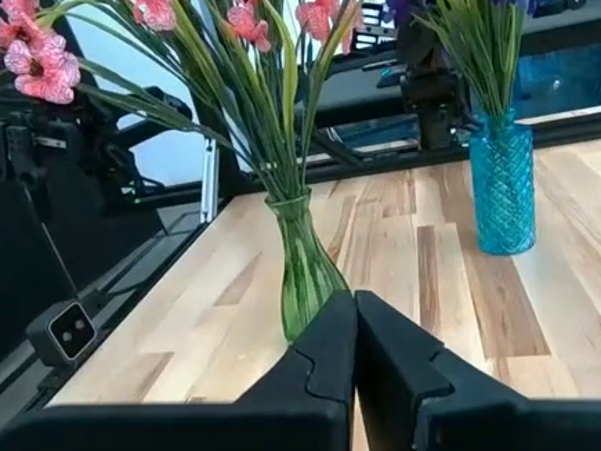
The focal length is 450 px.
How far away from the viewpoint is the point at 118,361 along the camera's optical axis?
0.419 metres

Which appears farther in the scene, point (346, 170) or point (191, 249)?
point (346, 170)

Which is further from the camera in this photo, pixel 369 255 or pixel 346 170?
pixel 346 170

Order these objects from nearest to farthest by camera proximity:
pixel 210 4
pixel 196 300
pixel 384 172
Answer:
pixel 210 4, pixel 196 300, pixel 384 172

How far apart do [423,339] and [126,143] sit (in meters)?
0.881

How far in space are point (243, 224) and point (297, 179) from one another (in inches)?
14.40

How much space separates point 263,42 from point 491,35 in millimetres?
198

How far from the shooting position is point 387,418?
74 millimetres

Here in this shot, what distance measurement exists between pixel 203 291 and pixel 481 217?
308 millimetres

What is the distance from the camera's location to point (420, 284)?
419mm

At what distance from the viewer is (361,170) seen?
2.479ft

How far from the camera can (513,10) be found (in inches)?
13.05

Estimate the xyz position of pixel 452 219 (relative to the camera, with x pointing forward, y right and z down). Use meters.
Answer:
(0.527, 0.181, -0.007)

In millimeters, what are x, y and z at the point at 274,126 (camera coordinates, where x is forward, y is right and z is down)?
(289, -17, -63)

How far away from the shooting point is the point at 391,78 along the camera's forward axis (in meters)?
1.136

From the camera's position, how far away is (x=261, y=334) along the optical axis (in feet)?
1.336

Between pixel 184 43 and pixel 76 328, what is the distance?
0.987ft

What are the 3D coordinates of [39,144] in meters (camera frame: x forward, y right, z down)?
(0.737, -0.423, -0.131)

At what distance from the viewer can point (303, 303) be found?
35.9cm

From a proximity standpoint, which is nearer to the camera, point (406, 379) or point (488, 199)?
point (406, 379)

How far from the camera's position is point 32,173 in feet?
2.353

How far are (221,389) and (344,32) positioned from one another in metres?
0.273

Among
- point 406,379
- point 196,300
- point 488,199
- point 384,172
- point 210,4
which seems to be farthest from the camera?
point 384,172
